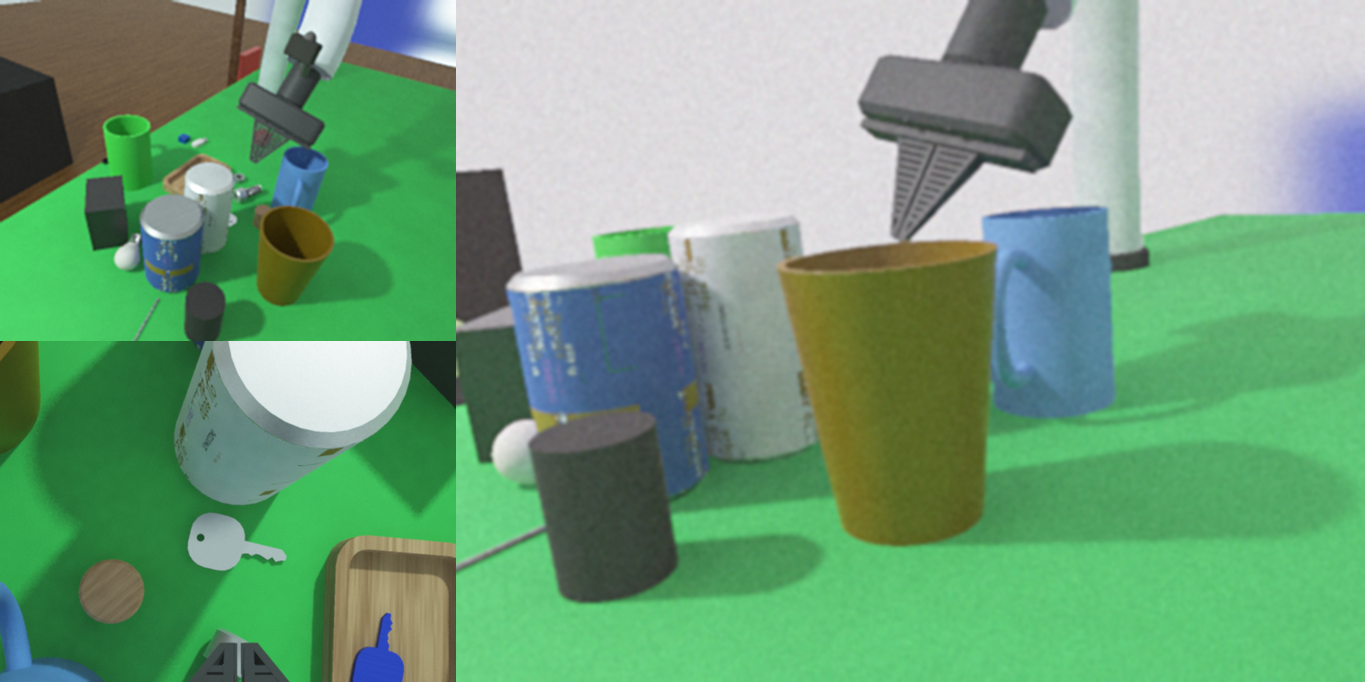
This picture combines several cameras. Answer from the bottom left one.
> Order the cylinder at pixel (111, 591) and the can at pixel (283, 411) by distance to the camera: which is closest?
the can
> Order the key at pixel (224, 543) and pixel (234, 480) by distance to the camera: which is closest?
pixel (234, 480)
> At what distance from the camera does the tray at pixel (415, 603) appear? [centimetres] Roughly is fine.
29 centimetres
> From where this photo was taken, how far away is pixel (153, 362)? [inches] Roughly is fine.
11 inches
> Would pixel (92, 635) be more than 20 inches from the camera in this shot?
no
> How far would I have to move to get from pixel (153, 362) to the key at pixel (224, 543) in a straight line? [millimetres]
101 millimetres
